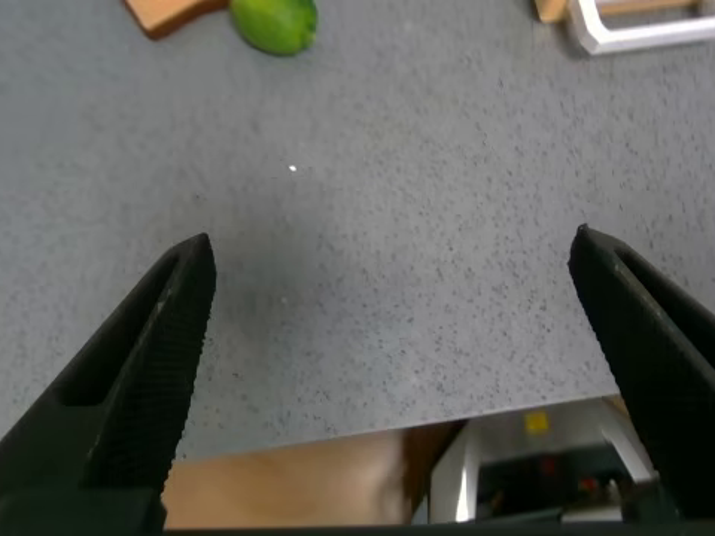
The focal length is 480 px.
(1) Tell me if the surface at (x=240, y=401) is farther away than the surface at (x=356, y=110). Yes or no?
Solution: No
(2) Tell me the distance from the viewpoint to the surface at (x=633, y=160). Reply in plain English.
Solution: Along the camera's viewing axis, the surface at (x=633, y=160) is 43.7cm out.
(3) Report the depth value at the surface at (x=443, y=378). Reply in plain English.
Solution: Measured from the camera, the surface at (x=443, y=378) is 39.4cm away.
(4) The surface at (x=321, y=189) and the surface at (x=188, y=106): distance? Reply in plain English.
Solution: The distance of the surface at (x=321, y=189) from the surface at (x=188, y=106) is about 15.3cm.
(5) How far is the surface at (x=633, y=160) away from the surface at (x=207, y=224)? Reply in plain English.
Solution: A straight line from the surface at (x=633, y=160) to the surface at (x=207, y=224) would be 38.9cm long.
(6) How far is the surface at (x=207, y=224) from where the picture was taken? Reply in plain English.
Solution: The depth of the surface at (x=207, y=224) is 42.4cm.
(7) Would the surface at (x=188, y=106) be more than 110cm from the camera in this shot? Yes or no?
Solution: No
